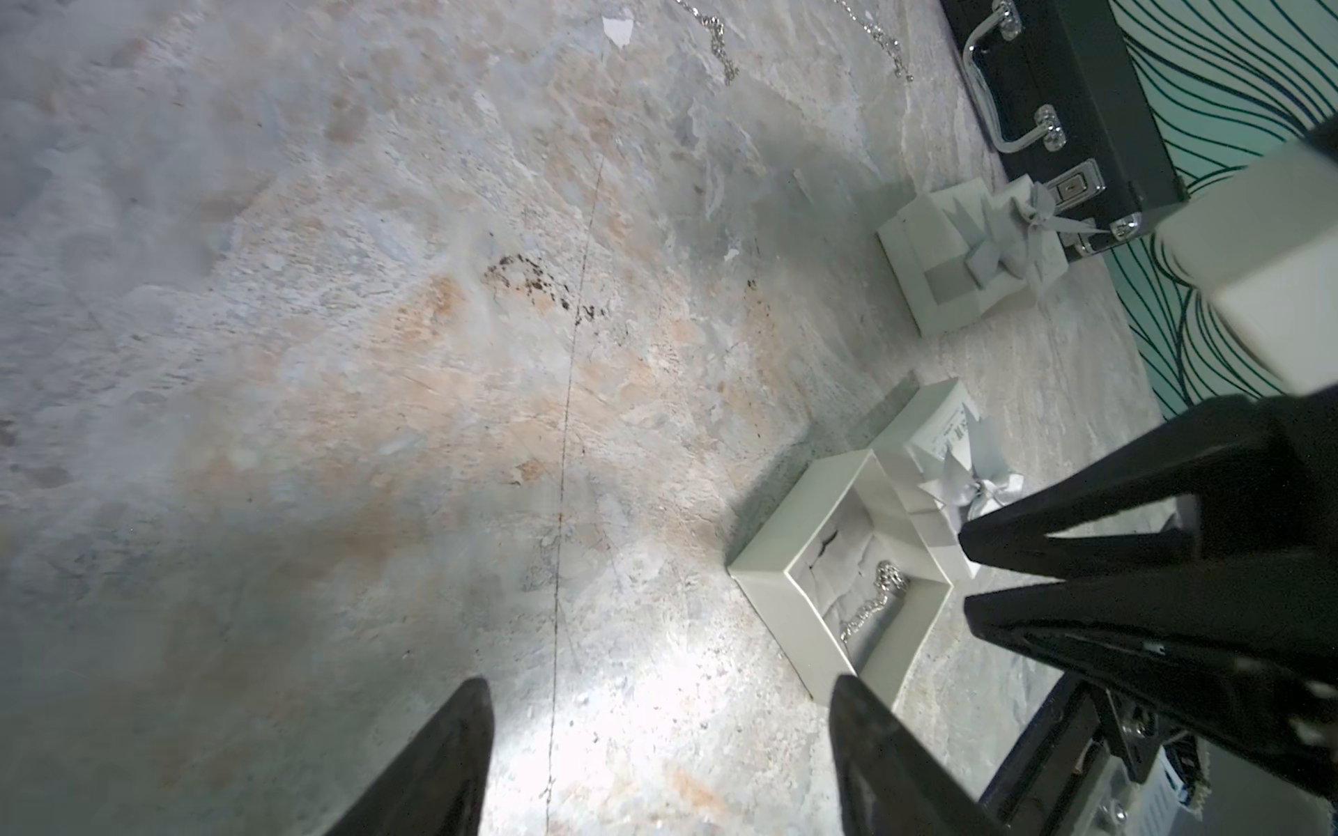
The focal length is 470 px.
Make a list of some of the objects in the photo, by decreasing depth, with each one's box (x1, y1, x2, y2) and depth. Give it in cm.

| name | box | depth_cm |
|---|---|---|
| black case | [941, 0, 1187, 258] | 36.5 |
| white gift box | [878, 176, 1068, 336] | 27.5 |
| silver chain | [840, 561, 908, 645] | 23.7 |
| white gift box | [871, 378, 981, 581] | 22.9 |
| white gift box | [729, 450, 951, 706] | 21.1 |

